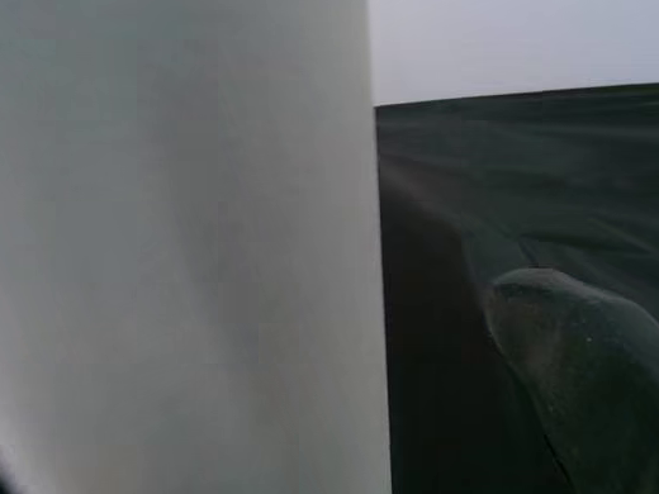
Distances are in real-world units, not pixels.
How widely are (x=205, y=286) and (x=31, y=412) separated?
54 millimetres

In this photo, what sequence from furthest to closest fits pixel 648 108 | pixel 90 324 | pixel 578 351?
pixel 648 108 → pixel 90 324 → pixel 578 351

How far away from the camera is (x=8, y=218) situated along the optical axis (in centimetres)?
11.0

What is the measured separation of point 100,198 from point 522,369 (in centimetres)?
9.1

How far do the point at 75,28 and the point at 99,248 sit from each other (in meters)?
0.05

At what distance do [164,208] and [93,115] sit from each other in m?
0.03

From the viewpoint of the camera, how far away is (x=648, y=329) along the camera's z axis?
0.07m

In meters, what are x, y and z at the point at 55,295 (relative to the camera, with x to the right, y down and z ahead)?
(-0.063, 0.011, 0.113)

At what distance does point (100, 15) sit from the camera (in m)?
0.11

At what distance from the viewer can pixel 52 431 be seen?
0.11 metres

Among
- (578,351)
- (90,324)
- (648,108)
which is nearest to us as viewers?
(578,351)

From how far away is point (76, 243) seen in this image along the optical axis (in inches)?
4.29

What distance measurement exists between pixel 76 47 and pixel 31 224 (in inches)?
1.57

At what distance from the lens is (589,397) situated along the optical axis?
0.238 feet

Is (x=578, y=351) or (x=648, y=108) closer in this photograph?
(x=578, y=351)

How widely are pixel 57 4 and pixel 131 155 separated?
0.03m

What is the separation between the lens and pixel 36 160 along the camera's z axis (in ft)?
0.35

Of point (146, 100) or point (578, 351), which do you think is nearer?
point (578, 351)

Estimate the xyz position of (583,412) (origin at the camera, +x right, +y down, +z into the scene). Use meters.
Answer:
(0.036, 0.023, 0.074)

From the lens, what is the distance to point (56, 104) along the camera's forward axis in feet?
0.35

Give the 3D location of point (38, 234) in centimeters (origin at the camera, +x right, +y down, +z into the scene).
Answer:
(-6.5, -0.3, 11.0)

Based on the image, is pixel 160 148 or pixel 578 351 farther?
pixel 160 148

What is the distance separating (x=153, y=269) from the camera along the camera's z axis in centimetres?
11.1
